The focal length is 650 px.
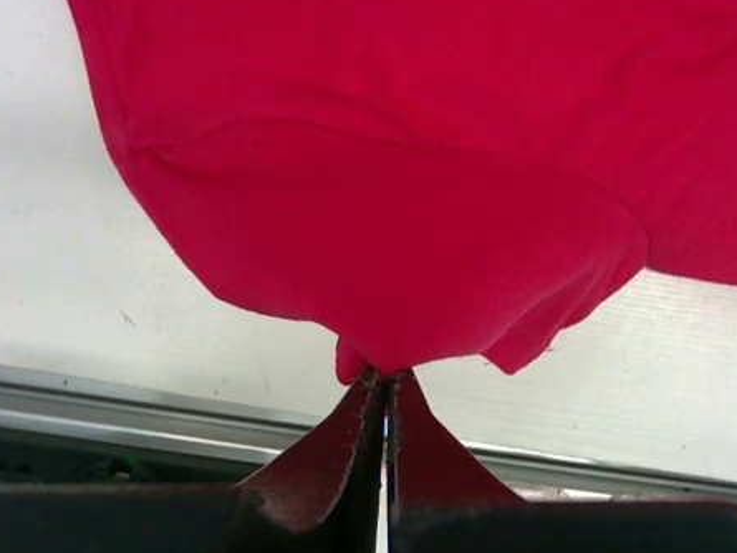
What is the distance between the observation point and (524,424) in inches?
12.35

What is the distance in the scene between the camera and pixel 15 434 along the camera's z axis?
1.093 ft

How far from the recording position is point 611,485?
0.318 m

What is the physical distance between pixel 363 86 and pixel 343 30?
23 millimetres

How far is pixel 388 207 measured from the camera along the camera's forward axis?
10.65 inches

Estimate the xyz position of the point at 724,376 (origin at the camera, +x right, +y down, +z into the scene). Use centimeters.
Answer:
(17.3, 4.9, 29.9)

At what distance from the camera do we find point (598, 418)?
310 mm

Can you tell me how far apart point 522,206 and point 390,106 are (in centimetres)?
6.8

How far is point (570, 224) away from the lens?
267 mm

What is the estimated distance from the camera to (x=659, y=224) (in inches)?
10.61

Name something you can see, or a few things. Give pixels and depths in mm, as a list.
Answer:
- cloth (424, 148): 273 mm
- metal rail (75, 396): 329 mm

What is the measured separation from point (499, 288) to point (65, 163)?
0.648 feet

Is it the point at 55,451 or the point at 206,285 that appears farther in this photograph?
the point at 55,451

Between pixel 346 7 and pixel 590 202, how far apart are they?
12.7 cm

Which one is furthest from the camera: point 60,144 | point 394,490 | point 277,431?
point 277,431

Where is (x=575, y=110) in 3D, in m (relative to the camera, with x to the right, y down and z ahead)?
(0.085, -0.068, 0.262)

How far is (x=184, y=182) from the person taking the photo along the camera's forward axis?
28.0 centimetres

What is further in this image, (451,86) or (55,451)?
(55,451)
